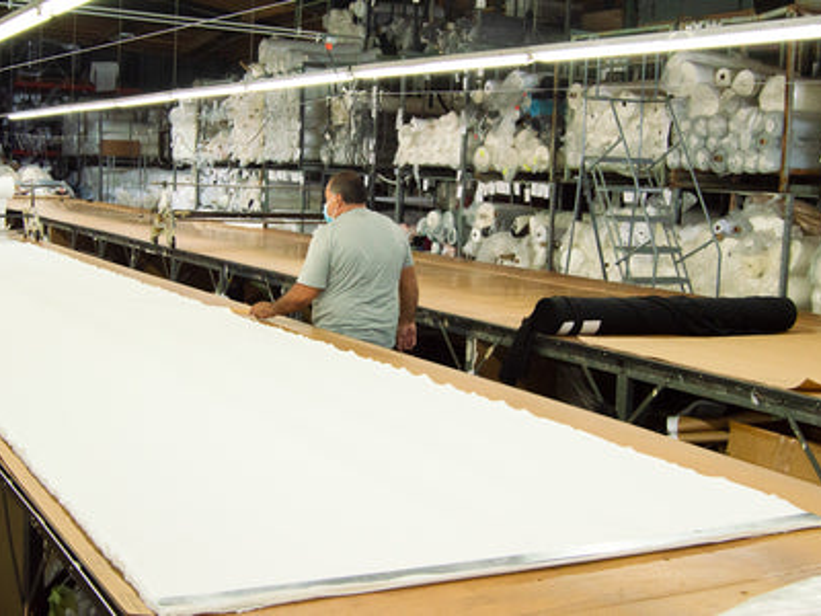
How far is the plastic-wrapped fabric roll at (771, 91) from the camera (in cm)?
686.3
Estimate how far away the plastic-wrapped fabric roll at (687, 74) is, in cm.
732.8
